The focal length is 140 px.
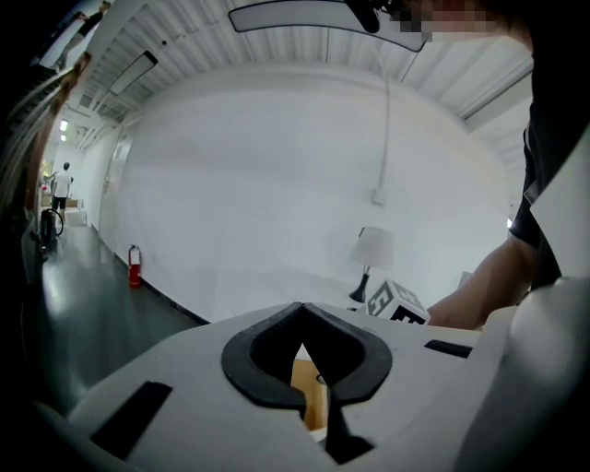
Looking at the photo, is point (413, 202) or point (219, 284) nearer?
point (413, 202)

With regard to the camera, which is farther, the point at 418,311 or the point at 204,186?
the point at 204,186

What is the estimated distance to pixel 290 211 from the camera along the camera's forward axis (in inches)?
33.56

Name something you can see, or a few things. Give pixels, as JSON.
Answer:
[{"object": "red fire extinguisher", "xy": [135, 266]}]

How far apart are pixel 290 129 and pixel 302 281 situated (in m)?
0.989

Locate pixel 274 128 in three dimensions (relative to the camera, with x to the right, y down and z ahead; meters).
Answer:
(-0.172, -0.752, 0.840)

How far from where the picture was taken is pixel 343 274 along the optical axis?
0.838 meters

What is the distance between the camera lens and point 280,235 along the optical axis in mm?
863

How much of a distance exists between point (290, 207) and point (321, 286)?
1.617 ft

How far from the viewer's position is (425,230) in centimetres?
77.4

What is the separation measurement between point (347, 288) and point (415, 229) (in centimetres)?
61.6

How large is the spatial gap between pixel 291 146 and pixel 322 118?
0.313 metres

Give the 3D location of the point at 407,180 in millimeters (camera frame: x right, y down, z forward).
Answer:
(744, -373, 773)

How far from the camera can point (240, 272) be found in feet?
2.942

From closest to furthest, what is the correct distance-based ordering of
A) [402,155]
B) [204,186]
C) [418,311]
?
[418,311] < [402,155] < [204,186]

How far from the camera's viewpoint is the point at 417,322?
0.130 meters

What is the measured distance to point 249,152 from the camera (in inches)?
33.95

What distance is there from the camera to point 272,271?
876 millimetres
